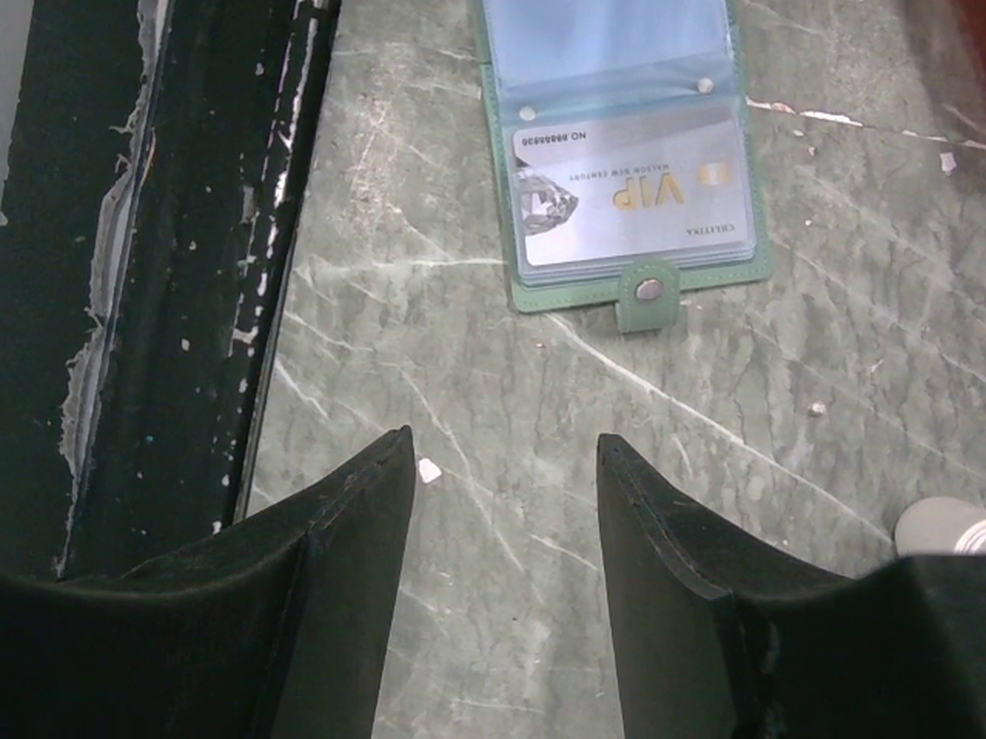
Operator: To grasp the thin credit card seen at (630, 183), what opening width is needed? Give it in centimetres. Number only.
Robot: 5.4
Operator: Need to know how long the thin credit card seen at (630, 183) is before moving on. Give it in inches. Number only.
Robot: 3.5
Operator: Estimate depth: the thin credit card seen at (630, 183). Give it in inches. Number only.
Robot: 10.2
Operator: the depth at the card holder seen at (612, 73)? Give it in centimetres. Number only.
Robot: 26.0
